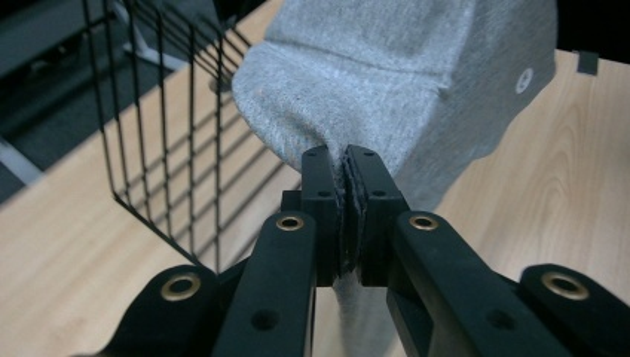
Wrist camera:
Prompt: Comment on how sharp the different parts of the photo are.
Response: The gripper and the nearby cloth are fairly sharp, while the background at the upper left is blurry.

Prompt: Work out how far the spot at 79,317 is from the grey fabric @ 387,89. [m]
Response: Just about 0.307 metres.

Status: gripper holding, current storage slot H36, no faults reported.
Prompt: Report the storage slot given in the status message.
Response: Slot H36

Prompt: Tell me the distance between the camera and the spot at 39,51. [m]
Response: The spot at 39,51 sits about 1.320 metres away.

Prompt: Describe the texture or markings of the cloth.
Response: The cloth has a soft, heathered look with a seam-like line and a small pale round mark near its right edge.

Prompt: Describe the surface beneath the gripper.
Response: It is a light, wood-look tabletop with a visible grain.

Prompt: depth from camera for the grey fabric @ 387,89
[m]
Response: 0.164 metres.

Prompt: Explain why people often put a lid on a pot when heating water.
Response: A lid traps heat and steam, so the water boils sooner and uses less energy.

